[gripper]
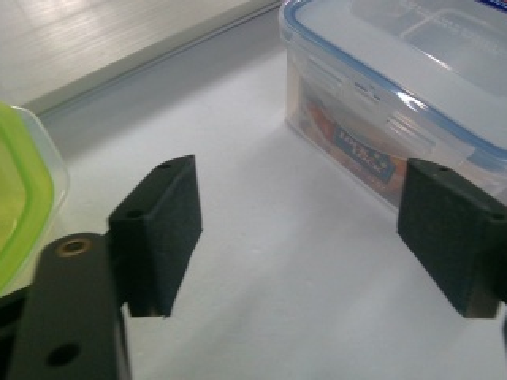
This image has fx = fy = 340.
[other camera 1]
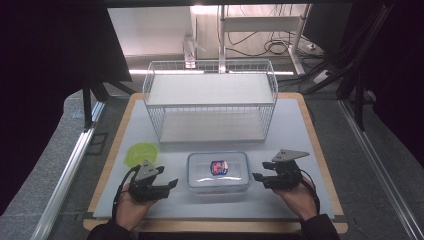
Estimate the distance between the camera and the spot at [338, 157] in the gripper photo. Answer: 18.1 centimetres
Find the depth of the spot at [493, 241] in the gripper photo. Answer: 6.7 centimetres
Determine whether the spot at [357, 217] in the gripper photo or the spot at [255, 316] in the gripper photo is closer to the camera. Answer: The spot at [255, 316] in the gripper photo
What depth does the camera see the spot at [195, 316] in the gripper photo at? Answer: 14.5 centimetres
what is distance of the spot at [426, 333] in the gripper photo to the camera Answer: 13.5 centimetres
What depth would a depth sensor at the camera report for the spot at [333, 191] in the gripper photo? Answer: 17.6 centimetres
